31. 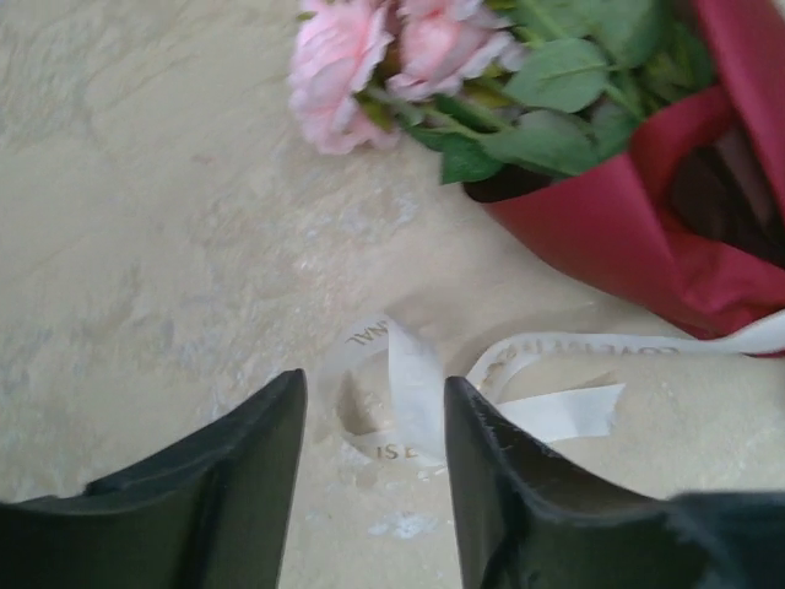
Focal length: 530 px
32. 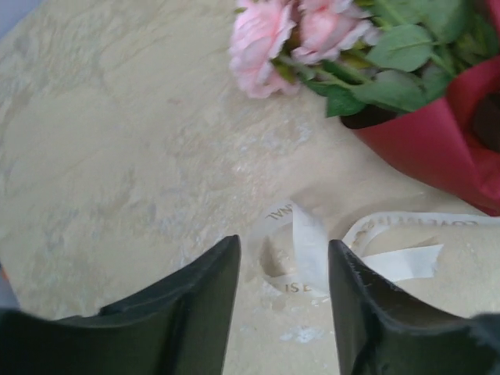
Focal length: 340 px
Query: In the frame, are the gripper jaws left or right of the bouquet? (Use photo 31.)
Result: Left
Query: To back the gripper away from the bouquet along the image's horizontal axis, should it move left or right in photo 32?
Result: Left
